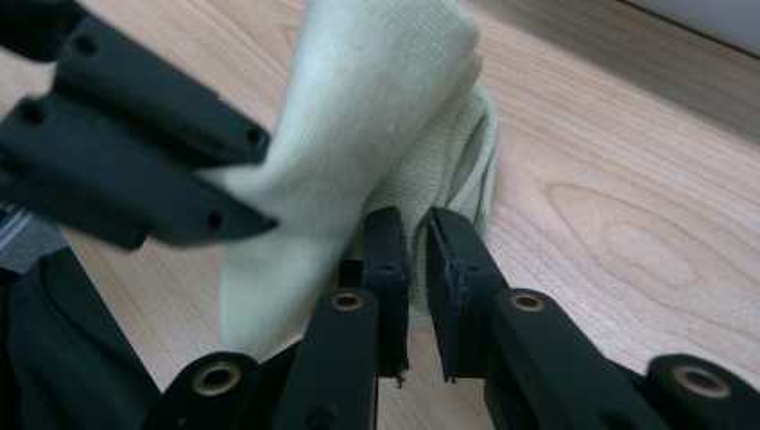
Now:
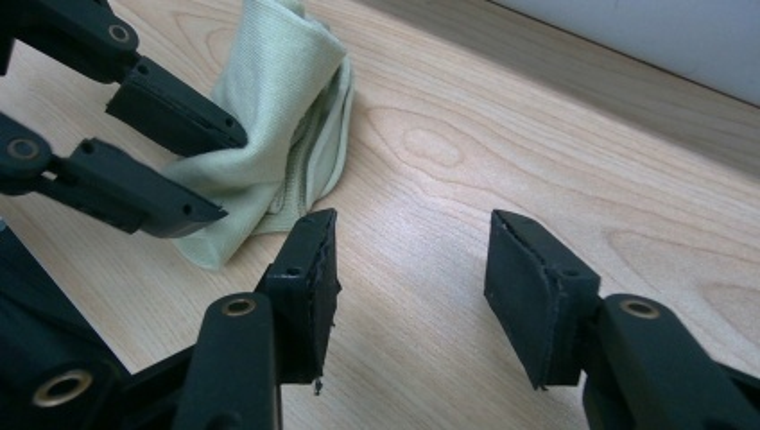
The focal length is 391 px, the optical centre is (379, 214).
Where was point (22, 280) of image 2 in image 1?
[88, 306]
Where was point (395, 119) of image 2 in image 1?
[590, 205]
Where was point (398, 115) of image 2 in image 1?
[595, 200]
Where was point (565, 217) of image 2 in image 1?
out of view
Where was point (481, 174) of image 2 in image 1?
[730, 307]
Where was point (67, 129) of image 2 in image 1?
hidden
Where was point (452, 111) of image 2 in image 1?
[677, 205]
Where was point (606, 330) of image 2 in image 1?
on the gripper
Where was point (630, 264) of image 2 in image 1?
out of view
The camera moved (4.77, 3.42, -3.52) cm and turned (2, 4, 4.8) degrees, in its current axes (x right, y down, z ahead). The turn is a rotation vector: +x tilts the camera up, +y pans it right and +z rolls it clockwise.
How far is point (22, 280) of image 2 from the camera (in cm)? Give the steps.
In image 1: (88, 306)
Lens distortion: small
Corrected for the turn = (88, 306) rotated by (-2, -4, -4.8) degrees = (50, 353)
Parallax in y = 353 − 280 = 73 px
Pixels from centre = 353 − 214 = 139 px
Depth = (focal length × move down − pixels from centre × move ahead) ÷ parallax = (391 × 3.42 − 139 × (-3.52)) ÷ 73 = (1337.22 − (-489.28)) ÷ 73 = 1826.5 ÷ 73 = 25.0 cm
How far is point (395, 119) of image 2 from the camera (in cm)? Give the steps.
In image 1: (590, 205)
Lens distortion: small
Corrected for the turn = (590, 205) rotated by (-2, -4, -4.8) degrees = (555, 203)
Parallax in x = 555 − 395 = 160 px
Pixels from centre = 555 − 379 = 176 px
Depth = (focal length × move right − pixels from centre × move ahead) ÷ parallax = (391 × 4.77 − 176 × (-3.52)) ÷ 160 = (1865.07 − (-619.52)) ÷ 160 = 2484.59 ÷ 160 = 15.5 cm
